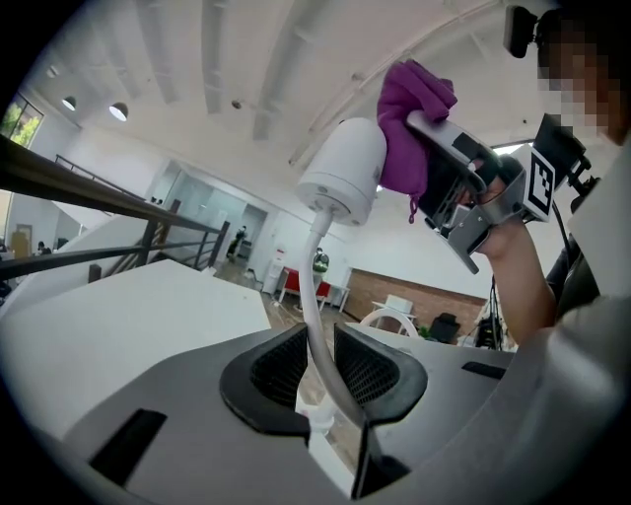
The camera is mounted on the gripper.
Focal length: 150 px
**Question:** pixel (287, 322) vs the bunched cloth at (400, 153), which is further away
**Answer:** pixel (287, 322)

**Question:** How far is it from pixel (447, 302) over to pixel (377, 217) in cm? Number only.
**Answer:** 315

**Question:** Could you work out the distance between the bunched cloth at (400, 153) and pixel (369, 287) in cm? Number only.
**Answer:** 435

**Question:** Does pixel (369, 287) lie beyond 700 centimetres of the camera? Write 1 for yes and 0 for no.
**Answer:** 0

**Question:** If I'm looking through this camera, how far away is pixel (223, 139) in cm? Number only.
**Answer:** 315

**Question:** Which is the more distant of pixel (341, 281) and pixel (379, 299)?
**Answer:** pixel (341, 281)

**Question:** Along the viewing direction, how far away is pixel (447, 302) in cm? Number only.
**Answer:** 233

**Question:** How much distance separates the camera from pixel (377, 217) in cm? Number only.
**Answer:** 459

